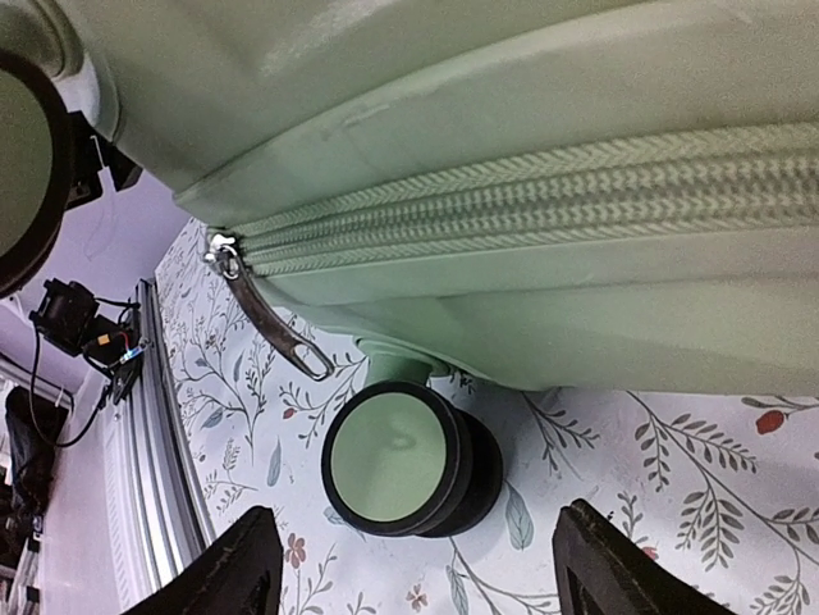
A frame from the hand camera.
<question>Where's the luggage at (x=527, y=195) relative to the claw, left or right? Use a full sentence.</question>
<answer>In this image, the luggage at (x=527, y=195) sits on the gripper's right.</answer>
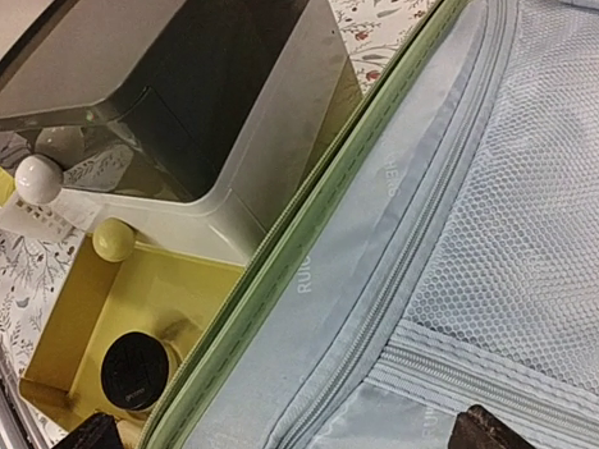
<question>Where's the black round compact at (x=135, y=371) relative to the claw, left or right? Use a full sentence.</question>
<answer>In this image, the black round compact at (x=135, y=371) sits on the gripper's left.</answer>
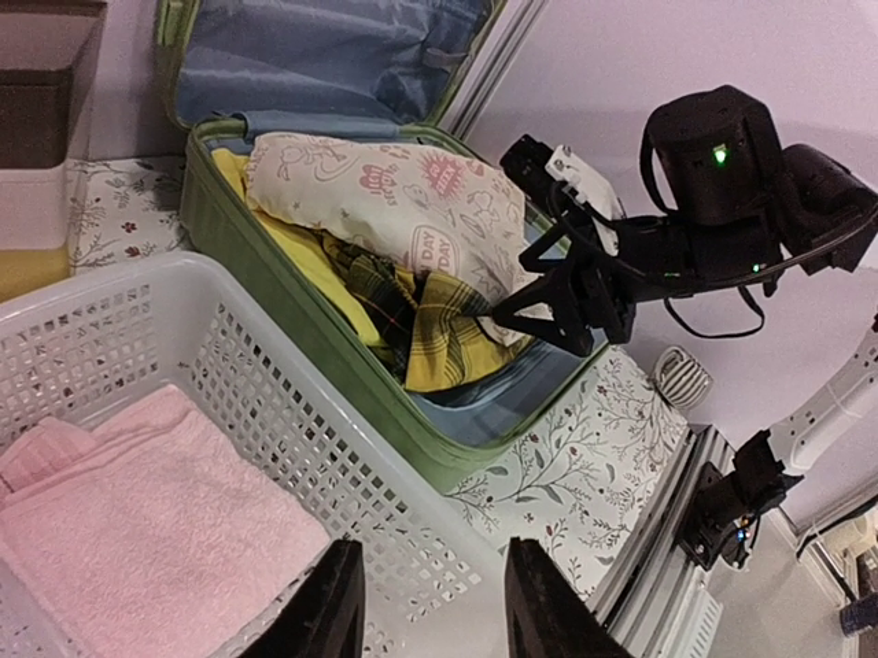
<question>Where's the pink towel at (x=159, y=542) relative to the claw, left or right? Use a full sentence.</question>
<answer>In this image, the pink towel at (x=159, y=542) sits on the gripper's left.</answer>
